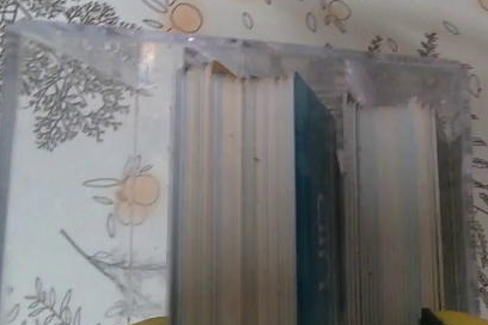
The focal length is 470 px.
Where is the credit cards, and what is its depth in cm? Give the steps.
Position in the image: (261, 255)
Opposite edges: (172, 253), (339, 253)
Size in pixels = 339 - 172 = 167 px
True size ≈ 3.2 cm
Depth = focal length × true size / size in pixels = 470 × 3.2 / 167 = 9.0 cm
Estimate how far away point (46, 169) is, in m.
0.15
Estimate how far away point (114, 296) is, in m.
0.14
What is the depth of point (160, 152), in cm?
15.0
